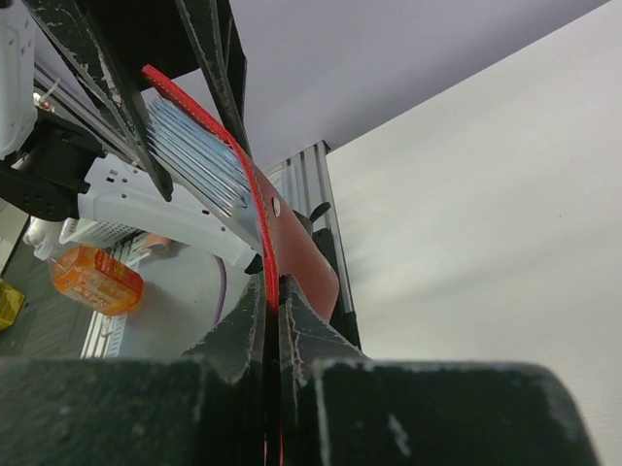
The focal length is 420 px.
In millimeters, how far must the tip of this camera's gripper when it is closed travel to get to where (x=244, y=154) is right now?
47

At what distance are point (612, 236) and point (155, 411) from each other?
1.643ft

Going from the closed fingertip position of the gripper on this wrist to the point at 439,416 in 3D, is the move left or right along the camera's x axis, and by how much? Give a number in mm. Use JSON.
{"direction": "right", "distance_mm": 23}

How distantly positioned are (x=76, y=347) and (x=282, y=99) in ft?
7.242

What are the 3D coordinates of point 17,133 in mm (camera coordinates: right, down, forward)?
(-265, -90, 357)

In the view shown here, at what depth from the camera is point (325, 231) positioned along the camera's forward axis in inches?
24.73

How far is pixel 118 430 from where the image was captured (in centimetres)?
3.0

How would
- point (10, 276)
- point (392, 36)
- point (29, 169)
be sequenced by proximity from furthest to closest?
point (10, 276) → point (392, 36) → point (29, 169)

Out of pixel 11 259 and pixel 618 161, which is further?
pixel 11 259

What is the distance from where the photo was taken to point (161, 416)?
0.100 ft

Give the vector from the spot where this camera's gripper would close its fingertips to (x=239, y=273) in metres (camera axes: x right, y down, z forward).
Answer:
(-0.105, 0.049, 0.535)

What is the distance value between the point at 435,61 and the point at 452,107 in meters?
0.094

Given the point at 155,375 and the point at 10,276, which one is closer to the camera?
the point at 155,375

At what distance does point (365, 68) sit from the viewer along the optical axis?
0.679m

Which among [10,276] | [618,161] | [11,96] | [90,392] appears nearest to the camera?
[90,392]

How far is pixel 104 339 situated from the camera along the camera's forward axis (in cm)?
78.8

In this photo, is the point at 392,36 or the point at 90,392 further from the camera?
the point at 392,36

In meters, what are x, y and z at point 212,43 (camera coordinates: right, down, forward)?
(-0.039, -0.075, 0.164)

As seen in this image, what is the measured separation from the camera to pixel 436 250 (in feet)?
1.712

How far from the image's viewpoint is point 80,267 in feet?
2.293

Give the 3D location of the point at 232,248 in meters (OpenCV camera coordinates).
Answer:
(-0.088, 0.017, 0.463)

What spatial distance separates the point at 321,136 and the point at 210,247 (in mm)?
383

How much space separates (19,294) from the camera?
118.28 inches

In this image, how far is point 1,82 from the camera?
30.5 centimetres

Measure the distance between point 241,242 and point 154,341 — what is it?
36.5cm

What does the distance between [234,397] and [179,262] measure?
798mm

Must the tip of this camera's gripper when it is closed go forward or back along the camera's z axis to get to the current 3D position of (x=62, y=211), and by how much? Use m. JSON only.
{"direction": "forward", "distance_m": 0.261}
